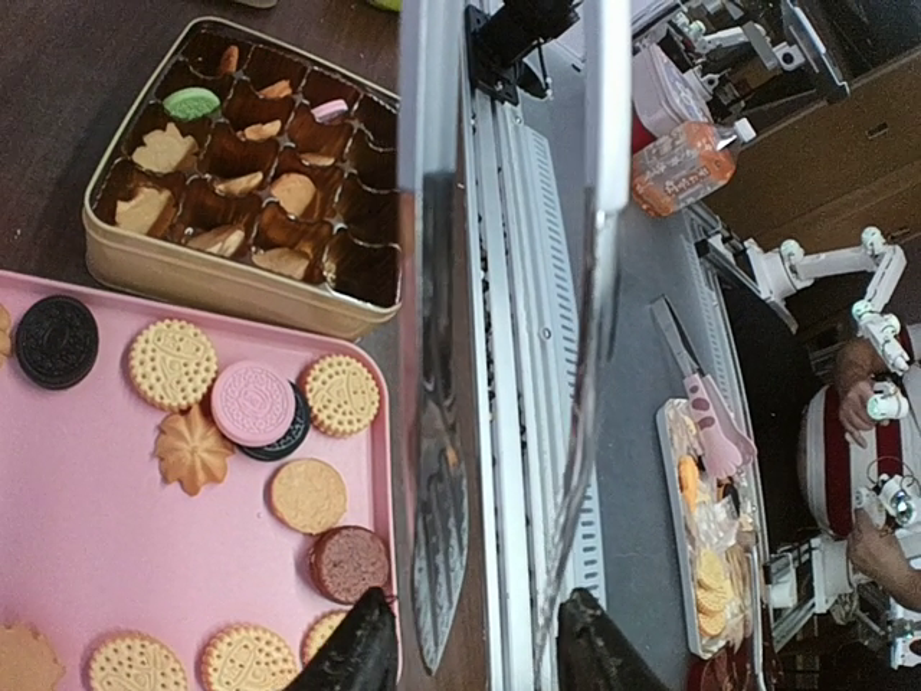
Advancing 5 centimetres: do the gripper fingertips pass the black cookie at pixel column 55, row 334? no
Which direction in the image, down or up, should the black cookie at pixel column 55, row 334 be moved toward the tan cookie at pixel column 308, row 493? down
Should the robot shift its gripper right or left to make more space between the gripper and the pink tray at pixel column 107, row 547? right
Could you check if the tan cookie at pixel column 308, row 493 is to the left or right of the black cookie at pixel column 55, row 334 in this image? right
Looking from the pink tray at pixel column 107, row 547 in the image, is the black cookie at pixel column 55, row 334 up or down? up
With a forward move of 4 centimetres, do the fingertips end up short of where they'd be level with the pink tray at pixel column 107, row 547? yes
